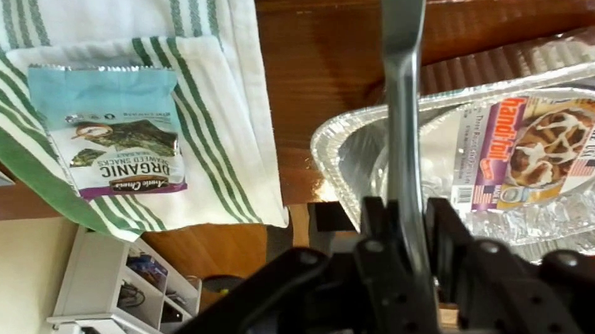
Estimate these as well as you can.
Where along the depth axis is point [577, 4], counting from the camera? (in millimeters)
About 301 mm

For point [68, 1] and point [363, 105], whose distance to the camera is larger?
Point [363, 105]

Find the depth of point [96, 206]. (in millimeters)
About 482 mm

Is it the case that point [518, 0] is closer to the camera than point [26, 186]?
Yes

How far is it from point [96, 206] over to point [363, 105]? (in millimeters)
About 294 mm

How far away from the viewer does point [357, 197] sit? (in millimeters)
About 376 mm

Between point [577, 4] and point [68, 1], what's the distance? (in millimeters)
About 331 mm

